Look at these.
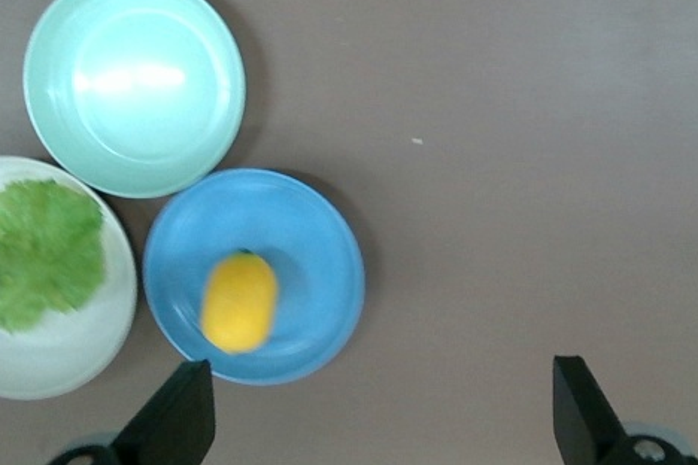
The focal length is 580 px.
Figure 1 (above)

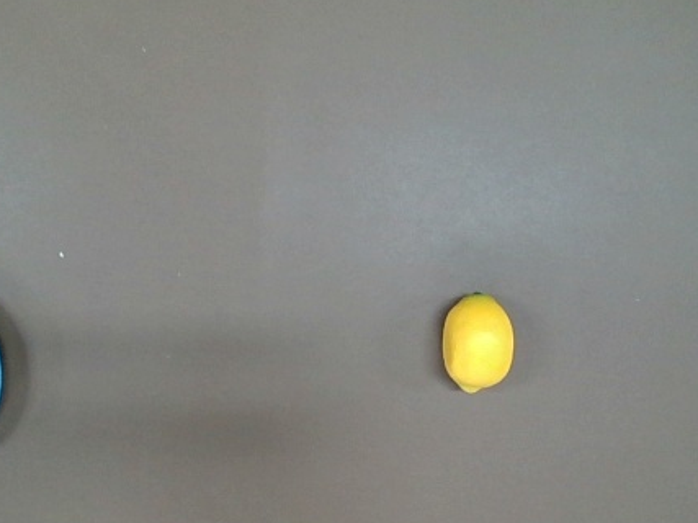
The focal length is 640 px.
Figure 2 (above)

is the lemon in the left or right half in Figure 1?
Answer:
left
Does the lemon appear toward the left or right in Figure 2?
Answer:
right
